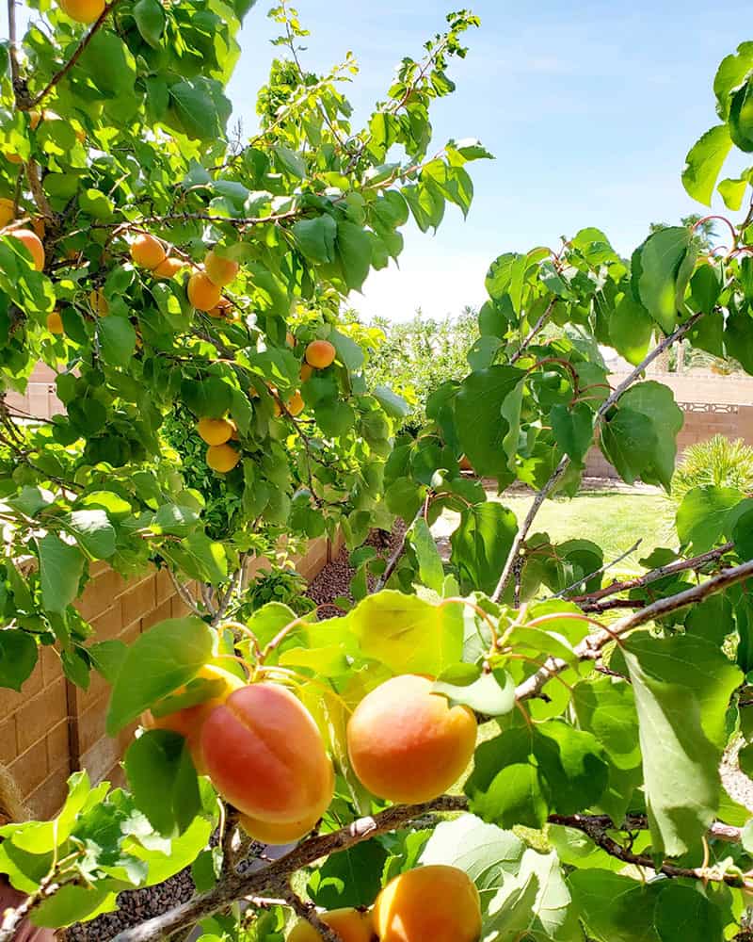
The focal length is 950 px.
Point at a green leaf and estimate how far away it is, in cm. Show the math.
Pixel: (680, 732)
Edges: (677, 636), (682, 852)
Size in the image = sqrt((682 - 677)^2 + (852 - 636)^2) = 216 px
Actual size ≈ 7.8 cm
Distance from the camera = focal length * actual size / size in the image = 950 * 7.8 / 216 = 34.3 cm
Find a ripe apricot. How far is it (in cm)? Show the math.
Pixel: (267, 755)
Edges: (228, 697), (311, 820)
Size in the image = sqrt((311 - 228)^2 + (820 - 697)^2) = 148 px
Actual size ≈ 5.3 cm
Distance from the camera = focal length * actual size / size in the image = 950 * 5.3 / 148 = 34.0 cm
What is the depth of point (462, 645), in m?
0.356
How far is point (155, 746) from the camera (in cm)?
35.6
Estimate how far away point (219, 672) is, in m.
0.360
